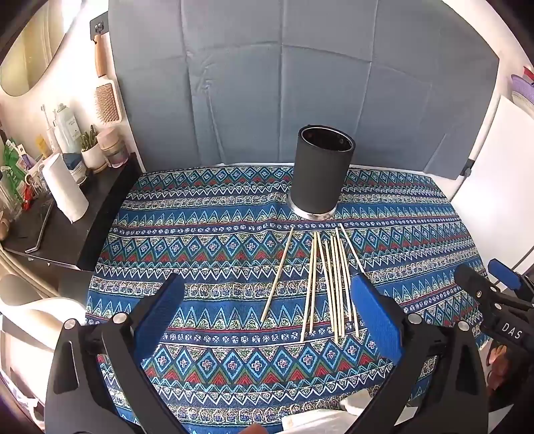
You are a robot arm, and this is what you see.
| estimated width of the black cylindrical holder (inches) | 4 |
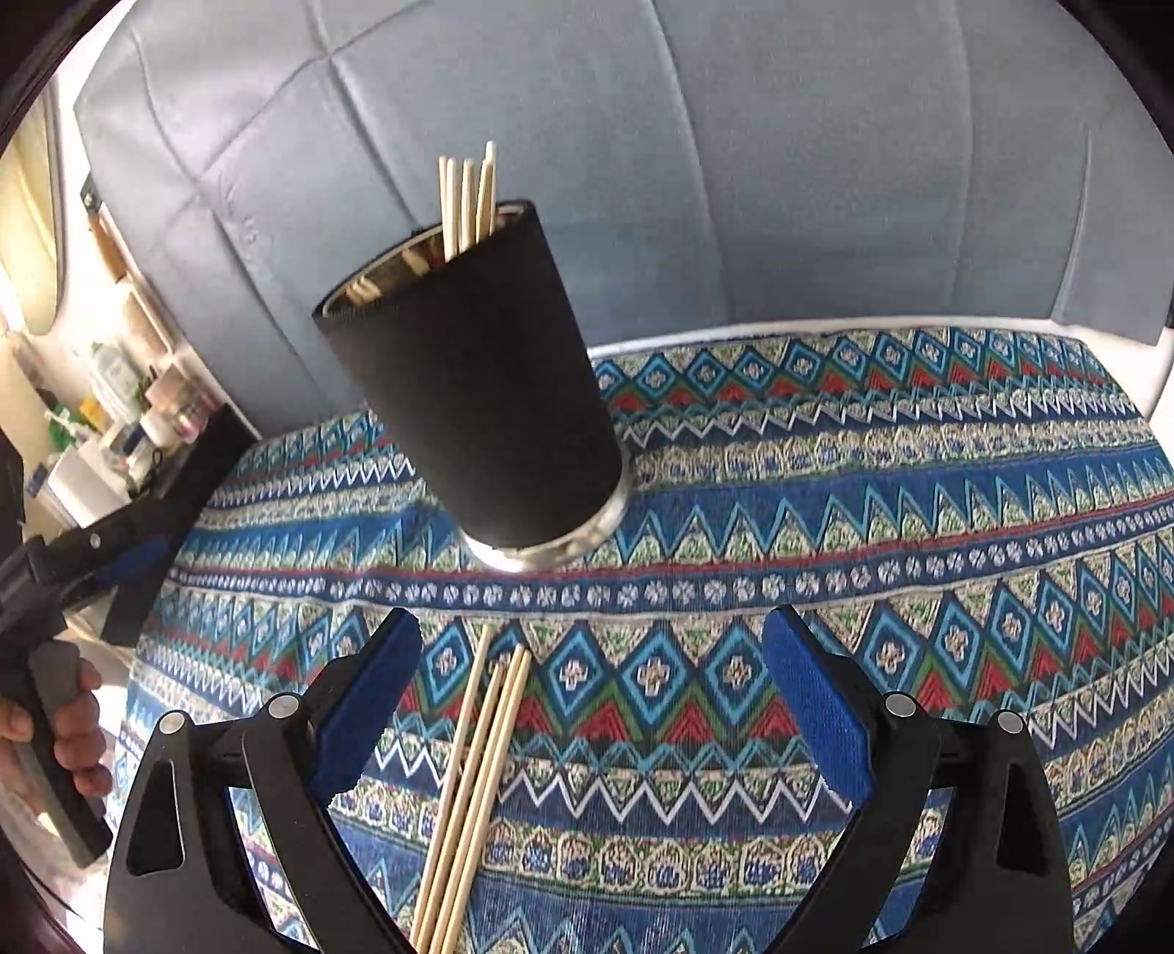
| estimated width of the dark cylindrical holder (inches) | 4 |
